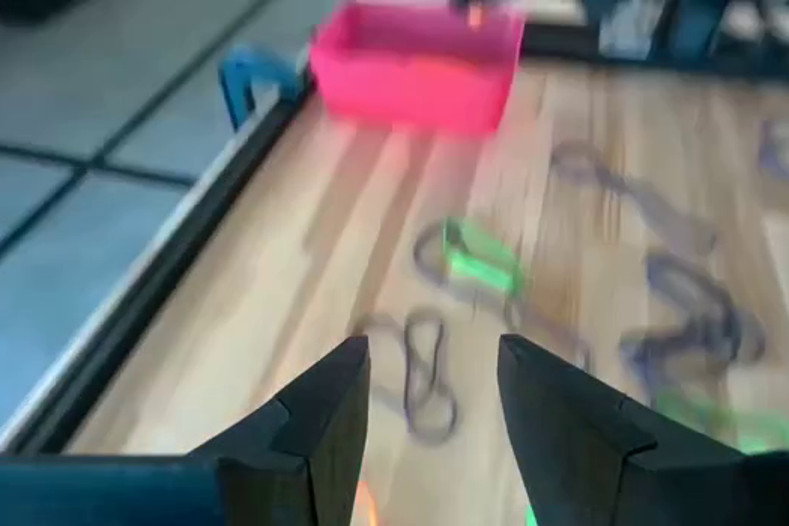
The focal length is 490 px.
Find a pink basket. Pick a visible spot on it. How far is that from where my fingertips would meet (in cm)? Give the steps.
Where the fingertips would meet: pixel (440, 359), depth ≈ 11.0 cm
Pink basket: pixel (411, 68), depth ≈ 43.4 cm
Forward = object depth - fingertip depth = 43.4 - 11.0 = 32.4 cm
Right of the fingertips ≈ 0.4 cm
Down from the fingertips ≈ -20.4 cm
Straight-line distance = √(forward² + right² + down²) = √(32.4² + 0.4² + (-20.4)²) = 38.3 cm
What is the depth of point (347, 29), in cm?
50.3
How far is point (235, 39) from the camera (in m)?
2.515
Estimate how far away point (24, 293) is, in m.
1.442
